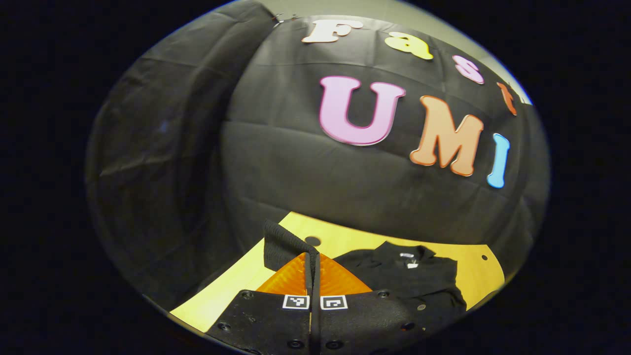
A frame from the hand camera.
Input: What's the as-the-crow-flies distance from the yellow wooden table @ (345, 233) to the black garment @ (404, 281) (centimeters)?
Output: 27.7 centimetres
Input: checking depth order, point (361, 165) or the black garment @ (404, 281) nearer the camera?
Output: the black garment @ (404, 281)
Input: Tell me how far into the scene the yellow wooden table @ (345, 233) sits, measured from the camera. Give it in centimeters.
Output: 50.1 centimetres
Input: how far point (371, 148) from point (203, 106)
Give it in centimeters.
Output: 65.5 centimetres
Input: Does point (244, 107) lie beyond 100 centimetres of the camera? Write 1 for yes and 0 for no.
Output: 0
